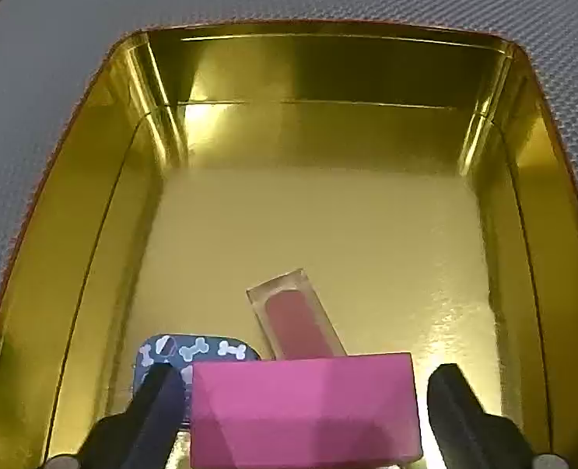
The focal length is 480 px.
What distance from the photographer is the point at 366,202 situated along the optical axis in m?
0.197

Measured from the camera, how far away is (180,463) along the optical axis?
0.149 meters

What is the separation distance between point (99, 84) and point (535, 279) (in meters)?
0.186

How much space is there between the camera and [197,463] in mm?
106

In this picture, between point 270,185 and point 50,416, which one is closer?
point 50,416

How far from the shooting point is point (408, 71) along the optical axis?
203 mm

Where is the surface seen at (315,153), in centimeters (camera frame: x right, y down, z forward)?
(1.2, -3.6, 21.3)

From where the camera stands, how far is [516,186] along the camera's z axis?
0.585 feet

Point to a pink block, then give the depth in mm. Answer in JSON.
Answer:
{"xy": [303, 424], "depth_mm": 109}

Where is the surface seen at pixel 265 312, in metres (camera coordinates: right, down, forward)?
(-0.007, 0.024, 0.148)

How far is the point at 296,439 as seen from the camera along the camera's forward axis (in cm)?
10.7

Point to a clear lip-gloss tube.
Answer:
(296,314)

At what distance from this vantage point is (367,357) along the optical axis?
0.116m

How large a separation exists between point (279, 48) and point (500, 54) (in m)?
0.097

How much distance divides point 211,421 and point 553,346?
0.366 feet

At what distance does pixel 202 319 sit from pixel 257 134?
0.303 feet

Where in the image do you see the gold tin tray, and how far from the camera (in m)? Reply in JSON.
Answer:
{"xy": [57, 218], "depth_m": 0.157}

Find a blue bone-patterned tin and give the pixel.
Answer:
(182, 351)

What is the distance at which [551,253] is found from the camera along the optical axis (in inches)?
5.75

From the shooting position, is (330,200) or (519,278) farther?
(330,200)
